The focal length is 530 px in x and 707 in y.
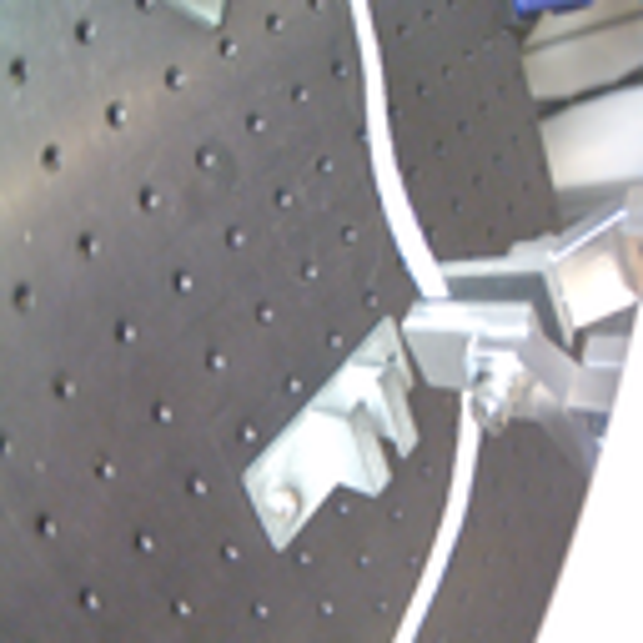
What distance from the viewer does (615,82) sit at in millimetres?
924

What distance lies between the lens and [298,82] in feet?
0.707

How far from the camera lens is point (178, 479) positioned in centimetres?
18.6

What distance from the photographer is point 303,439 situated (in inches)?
8.49

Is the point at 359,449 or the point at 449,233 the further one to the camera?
the point at 449,233

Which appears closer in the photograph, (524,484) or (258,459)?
(258,459)

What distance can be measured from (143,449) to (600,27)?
110.0 cm

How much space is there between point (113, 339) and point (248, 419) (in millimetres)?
58

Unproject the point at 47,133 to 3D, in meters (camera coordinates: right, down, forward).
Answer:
(-0.089, -0.047, 0.157)

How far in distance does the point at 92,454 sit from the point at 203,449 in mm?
42

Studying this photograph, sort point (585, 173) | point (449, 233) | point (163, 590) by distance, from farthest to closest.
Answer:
1. point (585, 173)
2. point (449, 233)
3. point (163, 590)

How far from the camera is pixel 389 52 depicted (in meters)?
0.248

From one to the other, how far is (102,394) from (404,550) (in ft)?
0.520

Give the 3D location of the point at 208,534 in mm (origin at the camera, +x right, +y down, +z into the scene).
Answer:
(-41, 59, 193)

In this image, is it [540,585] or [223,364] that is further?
[540,585]

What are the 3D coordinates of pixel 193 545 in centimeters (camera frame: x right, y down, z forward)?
(-4.6, 6.1, 18.9)

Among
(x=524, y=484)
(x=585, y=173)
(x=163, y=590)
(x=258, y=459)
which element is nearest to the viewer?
(x=163, y=590)

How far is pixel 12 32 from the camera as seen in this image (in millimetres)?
148

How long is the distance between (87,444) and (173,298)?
0.159ft

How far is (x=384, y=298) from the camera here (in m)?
0.245

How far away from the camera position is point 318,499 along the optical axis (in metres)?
0.221

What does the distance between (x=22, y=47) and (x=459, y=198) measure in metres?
0.216

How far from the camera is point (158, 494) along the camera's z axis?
181mm
